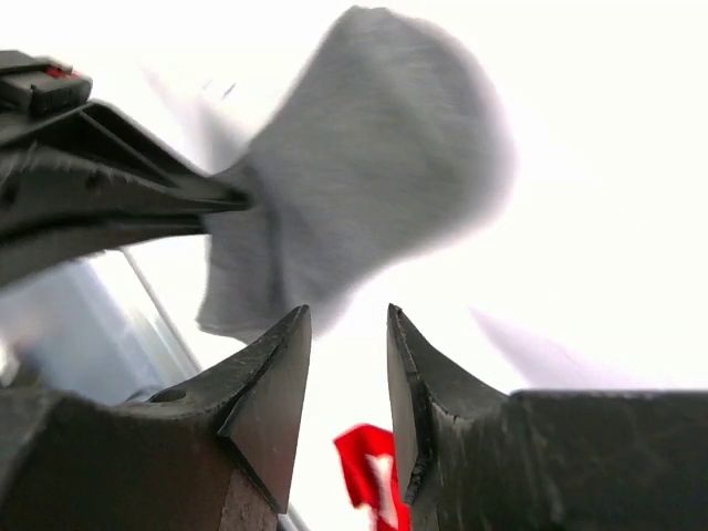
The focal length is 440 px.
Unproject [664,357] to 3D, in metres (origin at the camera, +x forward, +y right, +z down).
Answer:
(0.146, 0.102, 0.032)

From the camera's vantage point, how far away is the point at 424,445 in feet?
0.212

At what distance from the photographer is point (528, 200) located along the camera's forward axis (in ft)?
0.505

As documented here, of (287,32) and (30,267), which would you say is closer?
(30,267)

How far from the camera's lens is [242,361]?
0.317ft

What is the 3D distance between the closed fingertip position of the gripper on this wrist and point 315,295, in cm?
8.3

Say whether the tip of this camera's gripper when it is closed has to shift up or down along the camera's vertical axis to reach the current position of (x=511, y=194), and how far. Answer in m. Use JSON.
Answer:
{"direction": "up", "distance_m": 0.043}

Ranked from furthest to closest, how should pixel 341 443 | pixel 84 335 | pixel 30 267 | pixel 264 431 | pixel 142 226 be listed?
1. pixel 84 335
2. pixel 341 443
3. pixel 142 226
4. pixel 30 267
5. pixel 264 431

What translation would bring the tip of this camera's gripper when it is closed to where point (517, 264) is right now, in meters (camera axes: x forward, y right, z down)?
(0.015, 0.063, -0.018)

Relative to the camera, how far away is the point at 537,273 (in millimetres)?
161

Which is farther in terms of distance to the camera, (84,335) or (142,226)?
(84,335)

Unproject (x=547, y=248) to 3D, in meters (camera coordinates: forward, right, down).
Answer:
(0.156, 0.066, -0.005)

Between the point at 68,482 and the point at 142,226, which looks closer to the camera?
the point at 68,482

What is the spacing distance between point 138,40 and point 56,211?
0.151 m

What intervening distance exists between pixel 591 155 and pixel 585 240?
0.094 feet

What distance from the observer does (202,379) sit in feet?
0.282

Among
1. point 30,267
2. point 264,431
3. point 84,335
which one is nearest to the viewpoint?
point 264,431

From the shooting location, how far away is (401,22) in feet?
0.520

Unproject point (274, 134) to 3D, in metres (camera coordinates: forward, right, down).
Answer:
(0.210, -0.043, -0.062)

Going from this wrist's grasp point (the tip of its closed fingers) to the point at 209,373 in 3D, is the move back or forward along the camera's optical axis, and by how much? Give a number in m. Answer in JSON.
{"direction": "back", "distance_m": 0.059}

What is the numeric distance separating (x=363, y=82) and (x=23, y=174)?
12.0 centimetres

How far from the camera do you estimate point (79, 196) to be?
0.494ft

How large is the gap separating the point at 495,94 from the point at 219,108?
14.6 cm

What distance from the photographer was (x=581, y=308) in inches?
6.14

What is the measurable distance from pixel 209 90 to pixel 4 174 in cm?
12.6

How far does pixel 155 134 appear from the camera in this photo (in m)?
0.265

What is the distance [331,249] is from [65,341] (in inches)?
16.71
